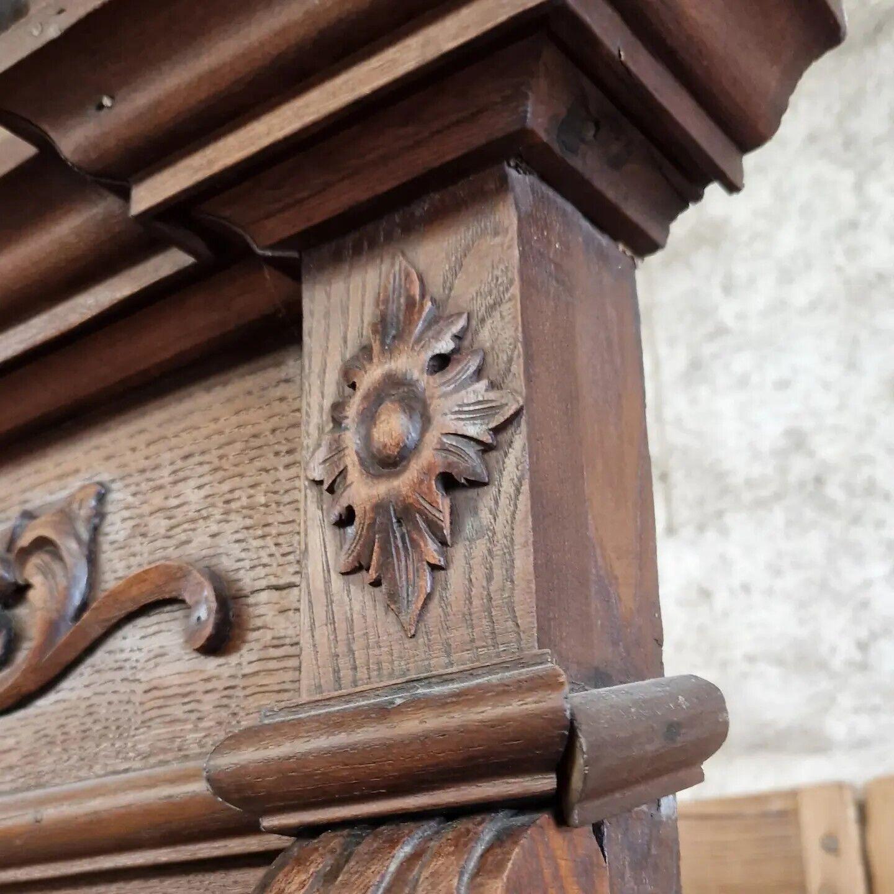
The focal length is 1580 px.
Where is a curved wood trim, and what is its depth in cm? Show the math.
Location: (402, 747)
Edges: (209, 784), (566, 717)
Size in the image = sqrt((566 - 209)^2 + (784 - 717)^2) = 363 px
Real size: about 9.9 cm
Depth = focal length * real size / size in the image = 1580 * 9.9 / 363 = 43.1 cm
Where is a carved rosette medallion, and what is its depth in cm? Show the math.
Location: (406, 442)
Edges: (406, 632), (420, 278)
Size in the image = sqrt((420 - 406)^2 + (632 - 278)^2) = 354 px
Real size: about 10.6 cm
Depth = focal length * real size / size in the image = 1580 * 10.6 / 354 = 47.3 cm
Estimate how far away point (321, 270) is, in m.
0.522
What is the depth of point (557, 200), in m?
0.499
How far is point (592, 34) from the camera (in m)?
0.447
